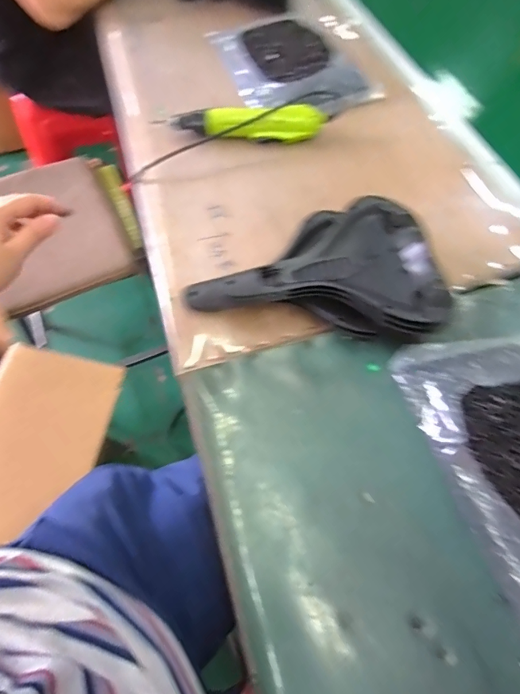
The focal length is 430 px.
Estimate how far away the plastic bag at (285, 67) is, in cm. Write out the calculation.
Edge pixels: (226, 69), (381, 89)
Real span across the line of sight ≈ 27.8 cm
Span in pixels = √((381 - 226)² + (89 - 69)²) = 156 px
Distance = focal length × real span / span in pixels = 430 × 27.8 / 156 = 76.6 cm
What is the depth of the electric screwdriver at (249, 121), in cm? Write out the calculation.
Edge pixels: (170, 123), (328, 117)
Real span across the line of sight ≈ 24.6 cm
Span in pixels = √((328 - 170)² + (123 - 117)²) = 158 px
Distance = focal length × real span / span in pixels = 430 × 24.6 / 158 = 66.9 cm
